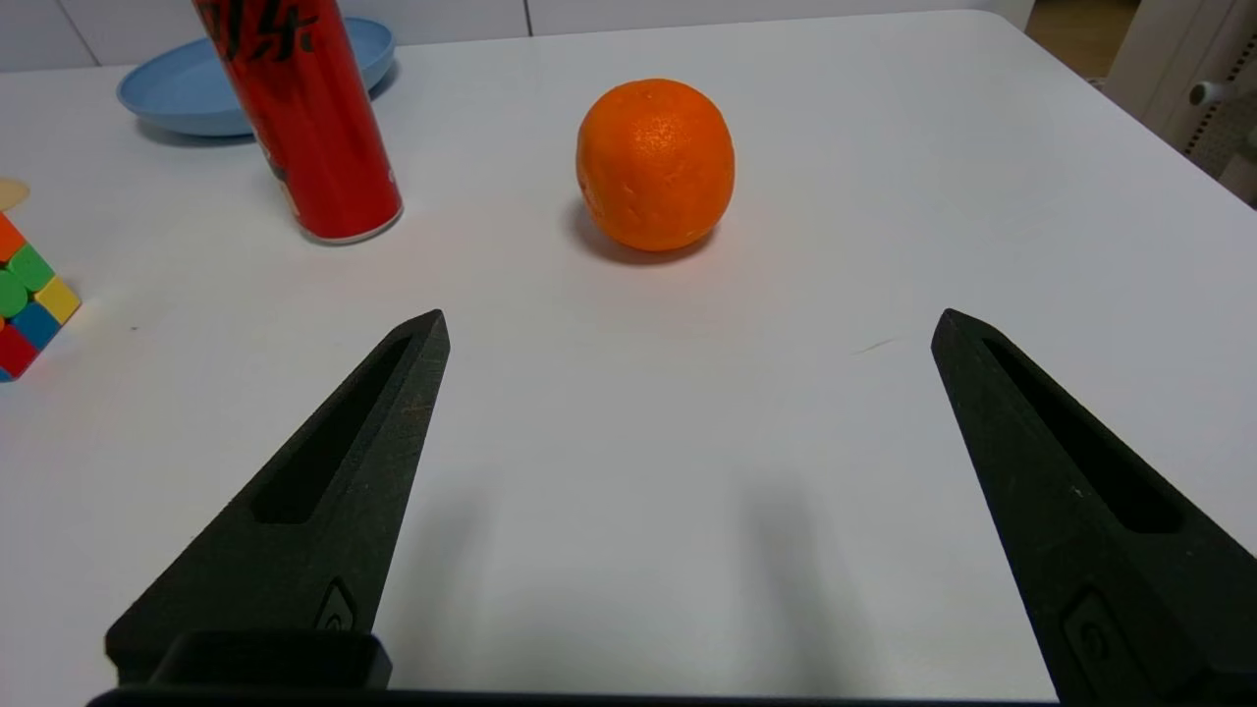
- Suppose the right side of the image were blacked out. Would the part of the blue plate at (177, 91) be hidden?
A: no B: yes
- A
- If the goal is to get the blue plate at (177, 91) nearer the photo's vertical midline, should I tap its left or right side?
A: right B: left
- B
